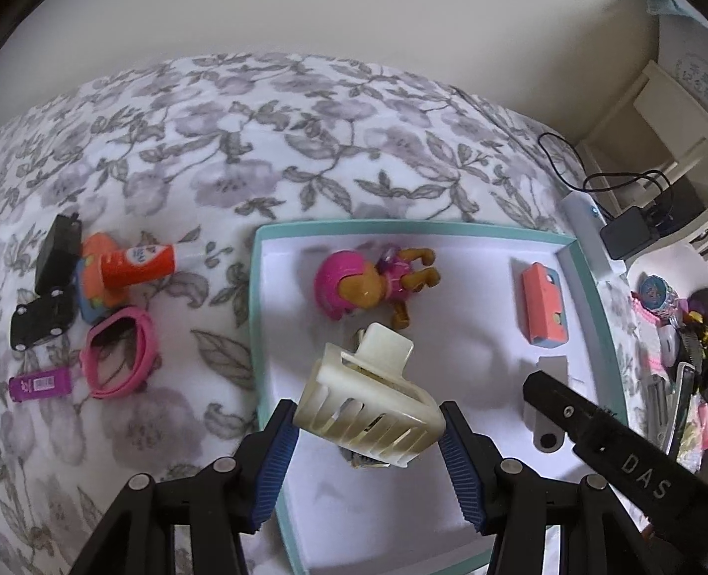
camera to point 542,460 distance pls
(A) 17.5 cm
(B) 33.1 cm
=> A
How far is point 300,121 from me, looking through this camera?
(A) 16.4 cm
(B) 10.0 cm
(C) 27.0 cm
=> C
How far does point 354,562 lie from the point of view of this shot?
(A) 7.9 cm
(B) 34.2 cm
(C) 21.0 cm
(D) 12.9 cm
=> D
Estimate how far from the lens point 112,283 is.
(A) 5.6 cm
(B) 8.9 cm
(C) 14.4 cm
=> C
Please identify which of point 407,301 and point 272,351 is nearest the camera.
(A) point 407,301
(B) point 272,351
=> B
